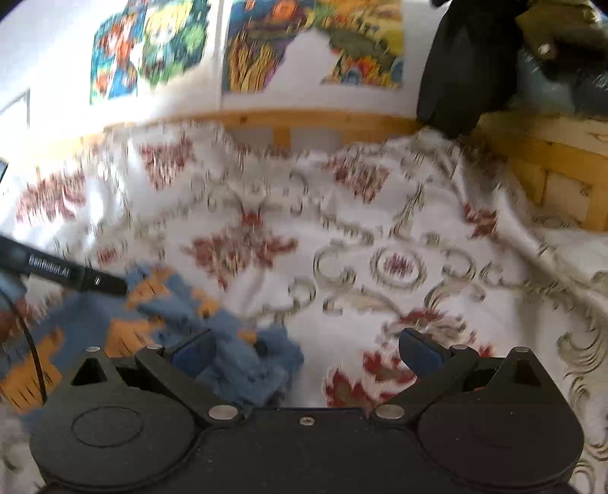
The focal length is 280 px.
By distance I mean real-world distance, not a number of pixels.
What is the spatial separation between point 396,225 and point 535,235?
21.3 cm

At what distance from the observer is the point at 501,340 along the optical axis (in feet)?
0.611

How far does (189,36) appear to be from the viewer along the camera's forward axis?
0.623 meters

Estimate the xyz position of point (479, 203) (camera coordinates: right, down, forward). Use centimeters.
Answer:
(26.4, -8.9, 37.4)

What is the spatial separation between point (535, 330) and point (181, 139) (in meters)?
0.721

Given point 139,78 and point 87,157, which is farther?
point 139,78

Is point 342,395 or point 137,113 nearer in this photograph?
point 342,395

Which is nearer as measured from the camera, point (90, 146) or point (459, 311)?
point (459, 311)

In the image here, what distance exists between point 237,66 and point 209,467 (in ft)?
2.977

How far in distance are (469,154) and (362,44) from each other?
47.2 cm

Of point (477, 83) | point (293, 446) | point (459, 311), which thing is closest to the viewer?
point (293, 446)

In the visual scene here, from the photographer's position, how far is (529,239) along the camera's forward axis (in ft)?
0.716

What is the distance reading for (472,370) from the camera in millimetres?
72

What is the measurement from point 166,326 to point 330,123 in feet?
2.269

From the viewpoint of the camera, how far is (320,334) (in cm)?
22.1

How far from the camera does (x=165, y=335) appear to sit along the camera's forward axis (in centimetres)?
16.7

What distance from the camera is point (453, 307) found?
0.228m

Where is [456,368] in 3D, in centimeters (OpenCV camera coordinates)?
(4.4, 3.2, 7.2)

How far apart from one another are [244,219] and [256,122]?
407 millimetres

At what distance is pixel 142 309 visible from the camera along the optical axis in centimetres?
18.6

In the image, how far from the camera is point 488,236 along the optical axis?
0.303 meters

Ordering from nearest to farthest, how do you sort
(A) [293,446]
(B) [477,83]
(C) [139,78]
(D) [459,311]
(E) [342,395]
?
(A) [293,446]
(E) [342,395]
(D) [459,311]
(B) [477,83]
(C) [139,78]

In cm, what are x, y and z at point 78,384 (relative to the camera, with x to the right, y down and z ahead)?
(-6.6, 3.6, 5.6)
